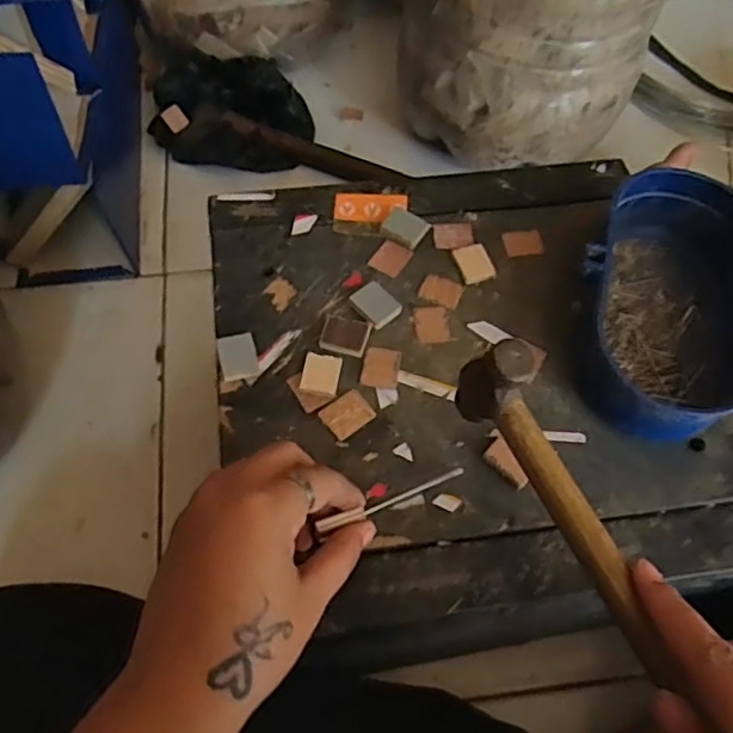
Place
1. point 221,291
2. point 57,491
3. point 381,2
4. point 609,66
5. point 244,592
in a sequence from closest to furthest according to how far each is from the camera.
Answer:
point 244,592, point 221,291, point 57,491, point 609,66, point 381,2

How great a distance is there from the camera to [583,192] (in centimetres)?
44.3

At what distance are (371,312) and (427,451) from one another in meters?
0.088

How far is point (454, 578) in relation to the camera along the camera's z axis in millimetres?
316

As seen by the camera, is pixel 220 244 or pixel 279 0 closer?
pixel 220 244

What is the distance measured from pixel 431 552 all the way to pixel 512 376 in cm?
10.4

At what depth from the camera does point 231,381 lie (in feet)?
1.186

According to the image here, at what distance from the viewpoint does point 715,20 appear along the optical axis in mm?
882

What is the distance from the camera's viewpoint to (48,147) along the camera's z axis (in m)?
0.517

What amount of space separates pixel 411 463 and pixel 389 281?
0.116 m

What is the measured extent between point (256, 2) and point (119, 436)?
1.520 ft

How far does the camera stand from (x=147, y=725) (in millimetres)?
231

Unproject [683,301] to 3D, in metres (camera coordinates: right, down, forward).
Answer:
(0.186, -0.038, 0.395)

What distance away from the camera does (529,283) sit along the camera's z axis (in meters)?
0.407

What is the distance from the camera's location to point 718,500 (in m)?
0.338

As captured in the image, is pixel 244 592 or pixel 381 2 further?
pixel 381 2

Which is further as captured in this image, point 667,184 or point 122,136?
point 122,136

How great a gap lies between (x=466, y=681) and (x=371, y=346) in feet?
0.885

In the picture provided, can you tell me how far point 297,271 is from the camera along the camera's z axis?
40.4 cm

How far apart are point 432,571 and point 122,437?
34.8 cm

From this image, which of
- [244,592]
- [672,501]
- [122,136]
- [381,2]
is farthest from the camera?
[381,2]

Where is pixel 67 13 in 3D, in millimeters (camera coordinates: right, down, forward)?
(-252, -297, 565)

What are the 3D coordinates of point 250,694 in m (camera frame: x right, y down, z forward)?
(-0.042, 0.117, 0.241)
